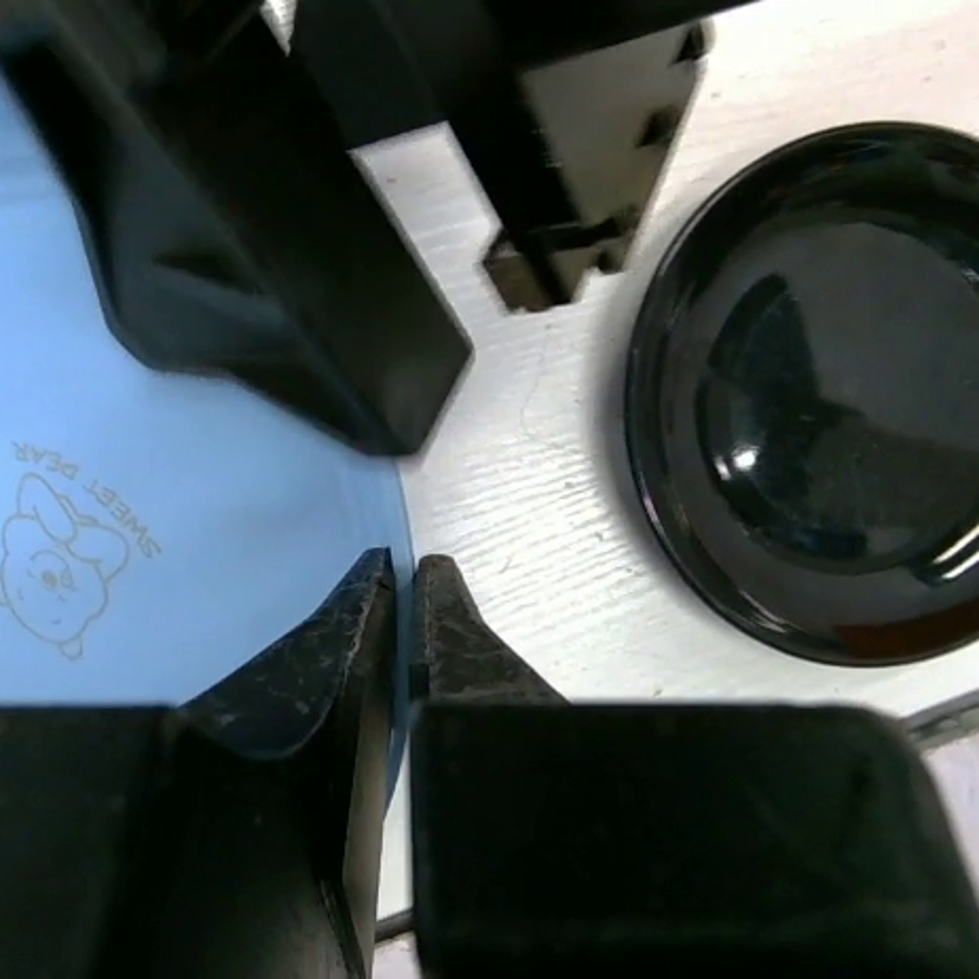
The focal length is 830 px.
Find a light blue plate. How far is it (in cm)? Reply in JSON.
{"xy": [28, 519], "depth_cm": 18.7}
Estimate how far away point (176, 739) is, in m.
0.039
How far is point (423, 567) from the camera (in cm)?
13.2
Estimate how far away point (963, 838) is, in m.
0.261
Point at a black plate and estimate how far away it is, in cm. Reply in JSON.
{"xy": [874, 417], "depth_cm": 23.8}
